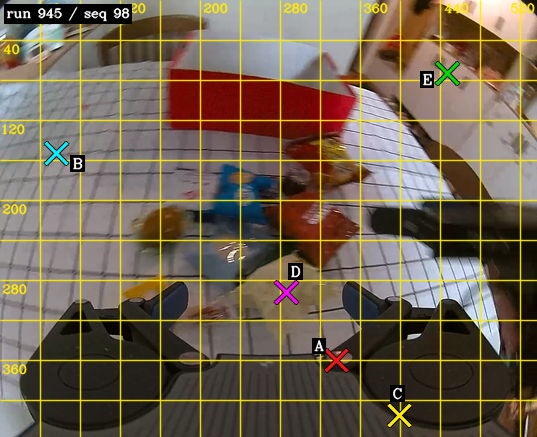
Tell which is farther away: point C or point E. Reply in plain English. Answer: Point E is farther.
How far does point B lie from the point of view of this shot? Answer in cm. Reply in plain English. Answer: Point B sits about 28.6cm away.
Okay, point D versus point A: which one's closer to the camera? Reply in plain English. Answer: Point A.
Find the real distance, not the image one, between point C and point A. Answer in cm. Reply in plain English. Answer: Roughly 2.5cm.
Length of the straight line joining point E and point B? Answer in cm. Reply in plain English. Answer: roughly 260.0cm
